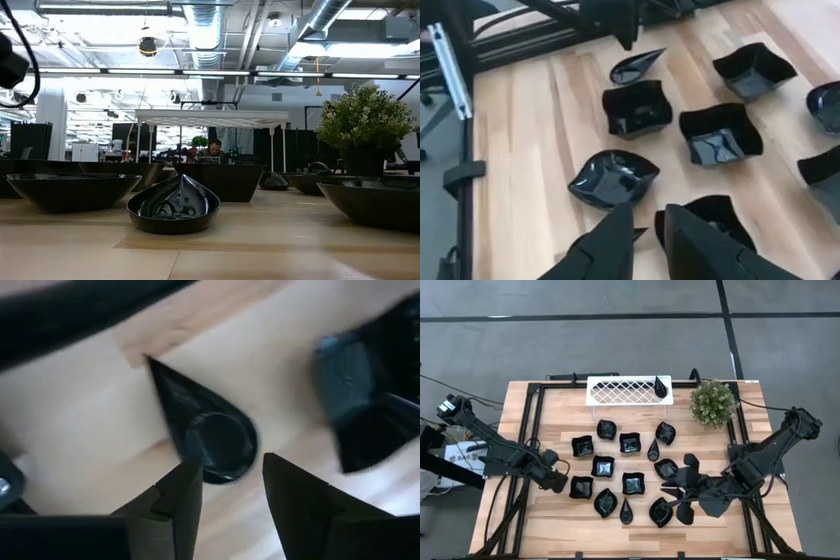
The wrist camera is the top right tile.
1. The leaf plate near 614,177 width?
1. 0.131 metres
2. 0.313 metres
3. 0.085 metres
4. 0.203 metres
3
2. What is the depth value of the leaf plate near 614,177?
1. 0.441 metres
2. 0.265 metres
1
